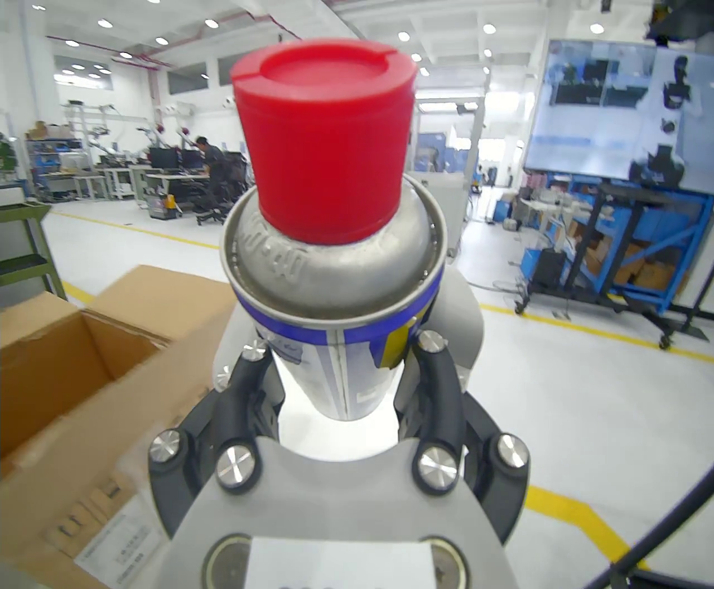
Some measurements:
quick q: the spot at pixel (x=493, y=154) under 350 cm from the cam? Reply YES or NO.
NO

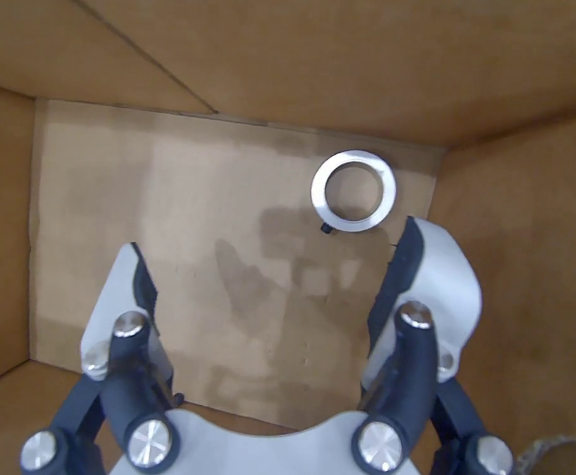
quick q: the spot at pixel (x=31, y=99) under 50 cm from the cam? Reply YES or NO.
YES

